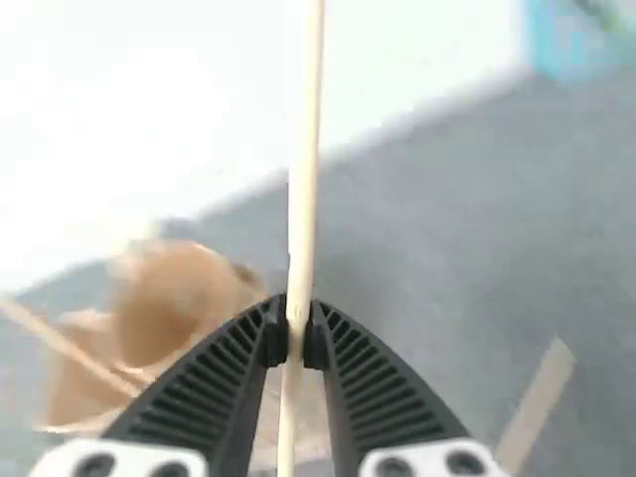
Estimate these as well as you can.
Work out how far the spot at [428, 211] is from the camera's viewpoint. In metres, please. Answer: That's 0.450 metres.
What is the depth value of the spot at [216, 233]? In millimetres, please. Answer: 539 millimetres, roughly.
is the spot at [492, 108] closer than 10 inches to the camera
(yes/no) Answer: no
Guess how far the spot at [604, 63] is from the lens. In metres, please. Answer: Maybe 0.486 metres.
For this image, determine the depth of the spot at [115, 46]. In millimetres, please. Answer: Approximately 407 millimetres.
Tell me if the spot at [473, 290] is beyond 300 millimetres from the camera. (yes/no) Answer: yes
